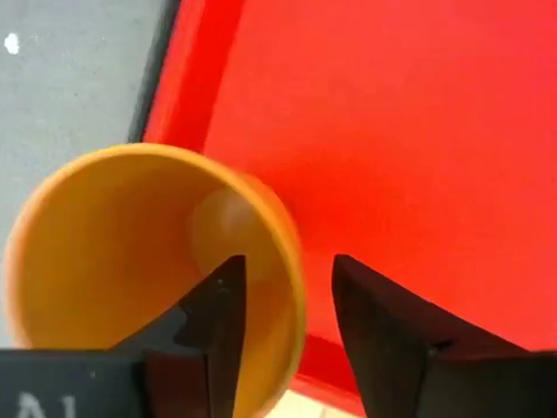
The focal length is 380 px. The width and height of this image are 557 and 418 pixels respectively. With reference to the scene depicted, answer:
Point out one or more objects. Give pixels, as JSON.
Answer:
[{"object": "cup", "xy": [114, 267]}]

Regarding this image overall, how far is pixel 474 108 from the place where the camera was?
169 millimetres

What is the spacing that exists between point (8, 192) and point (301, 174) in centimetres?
17.1

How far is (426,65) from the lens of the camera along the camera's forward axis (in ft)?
0.555

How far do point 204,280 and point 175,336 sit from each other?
0.089 ft

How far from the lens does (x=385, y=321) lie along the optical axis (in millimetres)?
74

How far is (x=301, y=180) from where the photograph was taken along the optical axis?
7.18 inches

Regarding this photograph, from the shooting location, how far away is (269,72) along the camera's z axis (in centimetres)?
17.9

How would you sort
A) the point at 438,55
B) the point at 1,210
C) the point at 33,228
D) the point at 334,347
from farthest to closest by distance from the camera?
the point at 1,210
the point at 334,347
the point at 438,55
the point at 33,228

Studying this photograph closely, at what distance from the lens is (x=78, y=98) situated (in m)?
0.196

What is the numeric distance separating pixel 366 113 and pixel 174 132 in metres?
0.089

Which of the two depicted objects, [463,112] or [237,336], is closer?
[237,336]

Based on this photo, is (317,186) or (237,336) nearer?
(237,336)

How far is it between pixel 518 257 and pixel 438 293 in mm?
38

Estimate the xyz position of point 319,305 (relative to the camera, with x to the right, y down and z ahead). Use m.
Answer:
(0.020, 0.048, 0.187)

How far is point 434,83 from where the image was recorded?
170 mm

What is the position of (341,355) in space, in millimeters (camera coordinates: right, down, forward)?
(31, 73, 187)

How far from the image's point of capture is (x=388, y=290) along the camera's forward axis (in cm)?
8.3
